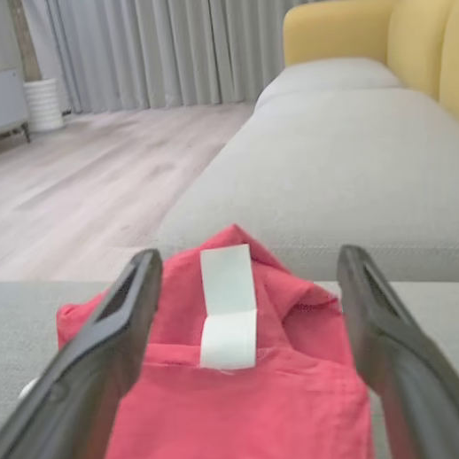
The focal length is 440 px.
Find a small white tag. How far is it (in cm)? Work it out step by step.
Location: (229, 340)
Endpoints: (228, 247), (228, 369)
Span in pixels = 369 - 247 = 122 px
True span: about 5.9 cm
Depth = focal length * true span / span in pixels = 440 * 5.9 / 122 = 21.3 cm
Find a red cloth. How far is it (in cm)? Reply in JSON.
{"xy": [248, 438], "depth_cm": 18.6}
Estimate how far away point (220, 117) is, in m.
3.008
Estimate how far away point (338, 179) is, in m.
0.632
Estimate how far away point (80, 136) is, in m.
2.909
